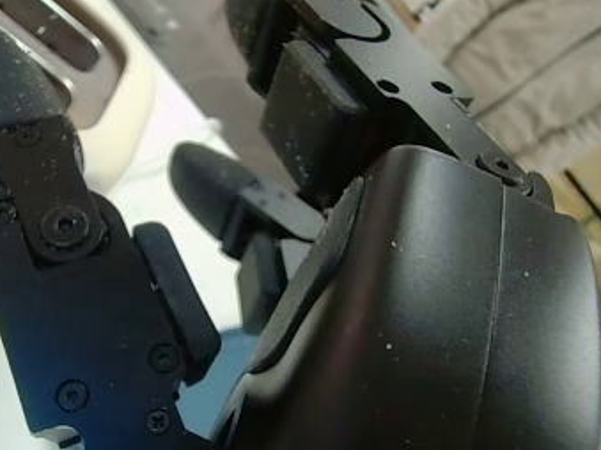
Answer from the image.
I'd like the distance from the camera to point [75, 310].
about 6.9 centimeters
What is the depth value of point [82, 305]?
about 7.0 centimeters
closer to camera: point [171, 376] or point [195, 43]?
point [171, 376]
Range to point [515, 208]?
about 7.7 centimeters
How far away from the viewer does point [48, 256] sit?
about 7.1 centimeters
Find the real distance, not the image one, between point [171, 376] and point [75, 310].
about 1.6 centimeters
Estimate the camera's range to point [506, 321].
about 6.5 centimeters
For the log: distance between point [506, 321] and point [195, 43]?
about 302.5 centimeters
